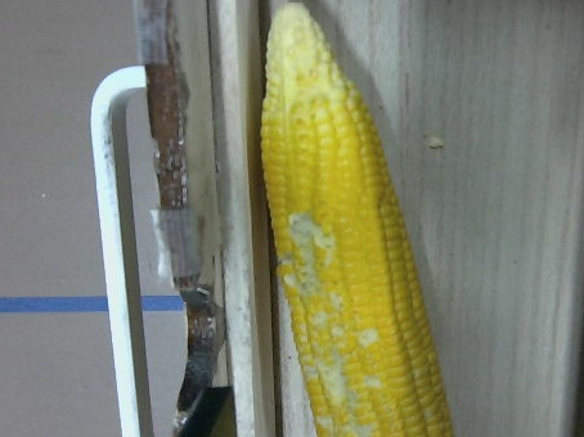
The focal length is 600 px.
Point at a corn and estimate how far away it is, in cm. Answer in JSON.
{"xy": [346, 271], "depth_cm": 18.2}
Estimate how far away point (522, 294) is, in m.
0.229
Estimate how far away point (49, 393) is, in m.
0.387
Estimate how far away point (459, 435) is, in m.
0.238
